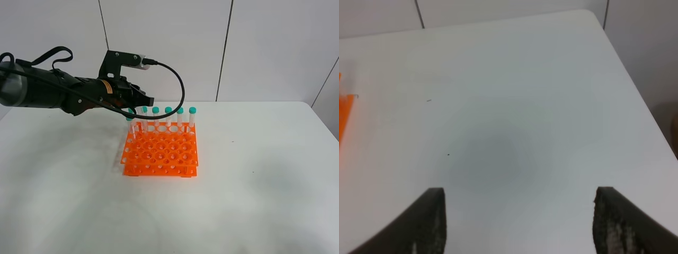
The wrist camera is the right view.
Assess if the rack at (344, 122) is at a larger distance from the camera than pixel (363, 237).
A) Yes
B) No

A)

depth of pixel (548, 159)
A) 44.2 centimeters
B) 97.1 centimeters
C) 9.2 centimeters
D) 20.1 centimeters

A)

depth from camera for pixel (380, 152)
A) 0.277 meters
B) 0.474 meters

B)

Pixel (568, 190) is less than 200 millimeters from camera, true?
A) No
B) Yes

A)

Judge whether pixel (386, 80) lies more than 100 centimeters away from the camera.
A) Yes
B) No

B)

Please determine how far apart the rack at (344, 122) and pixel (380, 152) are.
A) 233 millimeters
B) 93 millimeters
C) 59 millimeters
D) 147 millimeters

B)

